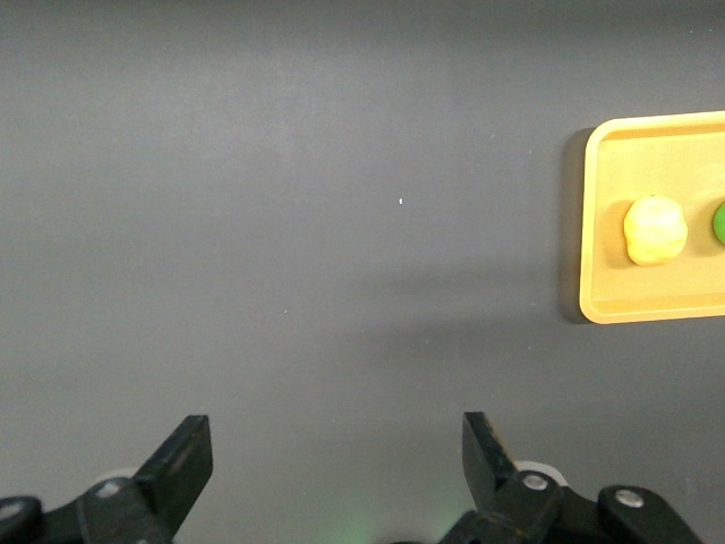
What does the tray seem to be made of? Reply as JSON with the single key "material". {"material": "plastic"}
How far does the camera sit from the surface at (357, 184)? 575 millimetres
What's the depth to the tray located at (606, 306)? 608 millimetres
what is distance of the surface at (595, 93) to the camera 549 millimetres
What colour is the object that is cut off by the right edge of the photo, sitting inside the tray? It is green.
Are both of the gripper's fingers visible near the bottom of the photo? Yes, both are visible.
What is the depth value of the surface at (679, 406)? 655 millimetres
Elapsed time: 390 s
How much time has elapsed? The elapsed time is 390 s.
